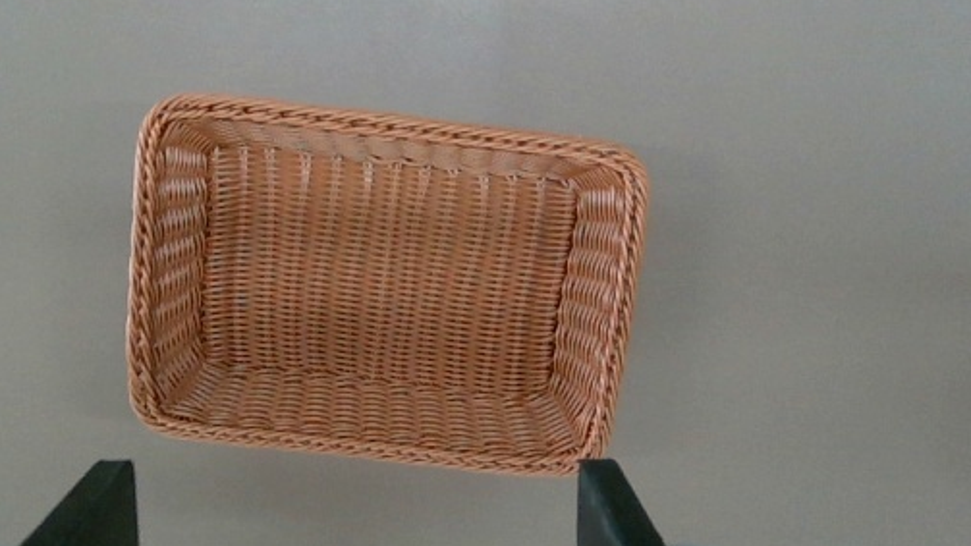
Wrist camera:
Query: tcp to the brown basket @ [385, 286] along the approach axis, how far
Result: 40.6 centimeters
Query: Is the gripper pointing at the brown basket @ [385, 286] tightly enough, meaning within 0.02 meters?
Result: nope
